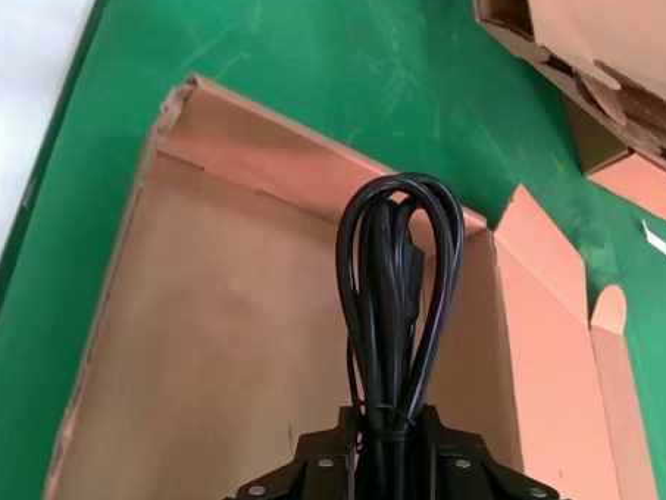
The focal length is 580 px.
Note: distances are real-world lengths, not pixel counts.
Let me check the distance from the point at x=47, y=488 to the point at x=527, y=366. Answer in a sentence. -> The distance of the point at x=47, y=488 from the point at x=527, y=366 is about 21.9 centimeters.
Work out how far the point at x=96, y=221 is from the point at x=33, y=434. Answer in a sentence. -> Measured point to point, the point at x=96, y=221 and the point at x=33, y=434 are 8.6 centimeters apart.
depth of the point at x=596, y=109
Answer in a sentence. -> The camera sees the point at x=596, y=109 at a depth of 36.4 centimeters.
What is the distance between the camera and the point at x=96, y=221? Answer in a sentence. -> The point at x=96, y=221 lies at roughly 24.9 centimeters from the camera.
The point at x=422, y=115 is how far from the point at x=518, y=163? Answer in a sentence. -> The distance separating the point at x=518, y=163 and the point at x=422, y=115 is roughly 10.6 centimeters.
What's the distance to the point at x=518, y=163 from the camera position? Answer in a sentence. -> In this image, the depth of the point at x=518, y=163 is roughly 46.5 centimeters.
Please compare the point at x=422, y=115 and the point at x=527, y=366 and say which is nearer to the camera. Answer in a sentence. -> Depth-wise, of the point at x=422, y=115 and the point at x=527, y=366, the nearer is the point at x=527, y=366.
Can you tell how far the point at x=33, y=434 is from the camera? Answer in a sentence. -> The depth of the point at x=33, y=434 is 20.9 centimeters.
